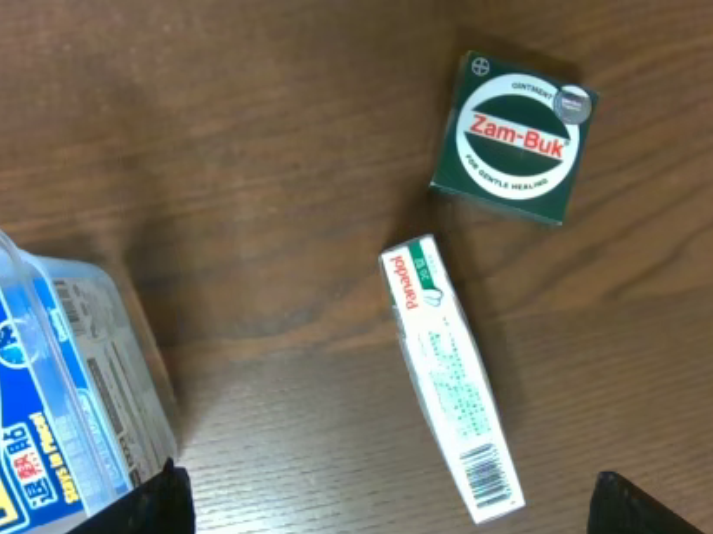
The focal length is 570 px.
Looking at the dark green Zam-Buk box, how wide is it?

61mm.

